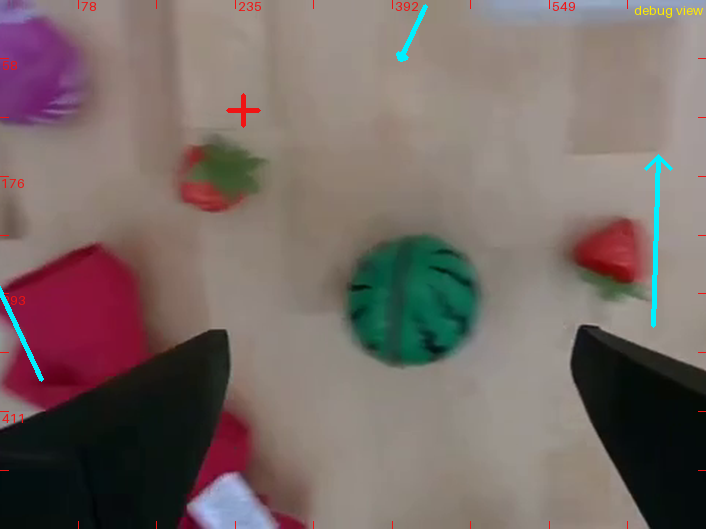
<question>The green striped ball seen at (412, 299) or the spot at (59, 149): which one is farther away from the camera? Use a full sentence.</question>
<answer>Checking the green striped ball seen at (412, 299) against the spot at (59, 149), the farther from the camera turns out to be the spot at (59, 149).</answer>
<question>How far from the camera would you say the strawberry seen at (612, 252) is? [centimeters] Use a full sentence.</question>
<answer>The range from the camera to the strawberry seen at (612, 252) is 22.2 cm.</answer>
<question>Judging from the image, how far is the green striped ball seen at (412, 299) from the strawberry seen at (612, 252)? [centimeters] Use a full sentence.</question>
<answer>The actual distance between the green striped ball seen at (412, 299) and the strawberry seen at (612, 252) is close to 10.1 cm.</answer>
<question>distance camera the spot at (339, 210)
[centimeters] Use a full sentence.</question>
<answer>The distance between the lens and the spot at (339, 210) is 24.4 cm.</answer>
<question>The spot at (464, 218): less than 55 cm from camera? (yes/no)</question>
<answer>Yes</answer>
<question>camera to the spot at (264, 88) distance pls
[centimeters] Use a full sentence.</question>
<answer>In this image, the depth of the spot at (264, 88) is roughly 23.1 cm.</answer>
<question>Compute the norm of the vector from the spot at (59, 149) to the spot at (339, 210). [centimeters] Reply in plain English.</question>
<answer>Straight-line distance, the spot at (59, 149) to the spot at (339, 210): 14.6 cm.</answer>
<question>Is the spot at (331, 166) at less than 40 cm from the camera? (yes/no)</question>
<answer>Yes</answer>
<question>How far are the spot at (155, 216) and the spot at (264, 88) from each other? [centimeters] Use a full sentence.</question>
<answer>The real-world distance between the spot at (155, 216) and the spot at (264, 88) is approximately 8.7 cm.</answer>
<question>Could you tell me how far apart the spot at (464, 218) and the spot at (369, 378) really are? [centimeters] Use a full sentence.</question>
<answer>A straight line from the spot at (464, 218) to the spot at (369, 378) would be 10.2 cm long.</answer>
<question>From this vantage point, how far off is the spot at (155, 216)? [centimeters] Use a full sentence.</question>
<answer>The photo places the spot at (155, 216) at a depth of 24.8 cm.</answer>
